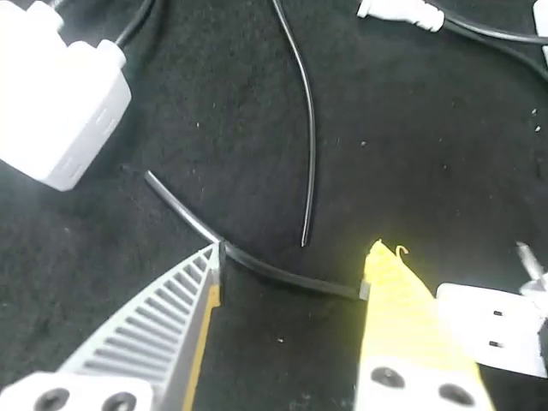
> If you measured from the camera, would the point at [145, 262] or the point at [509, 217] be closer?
the point at [145, 262]
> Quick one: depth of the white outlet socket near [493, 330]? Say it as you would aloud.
one hundred fifty-one millimetres
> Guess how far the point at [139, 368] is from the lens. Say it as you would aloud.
seventy-seven millimetres
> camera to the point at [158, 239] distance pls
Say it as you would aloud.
one hundred fifty-seven millimetres
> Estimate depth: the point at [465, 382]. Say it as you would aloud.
sixty-nine millimetres
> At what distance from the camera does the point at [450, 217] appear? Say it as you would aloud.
one hundred seventy-five millimetres
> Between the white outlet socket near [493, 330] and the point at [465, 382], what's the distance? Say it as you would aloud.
one hundred millimetres
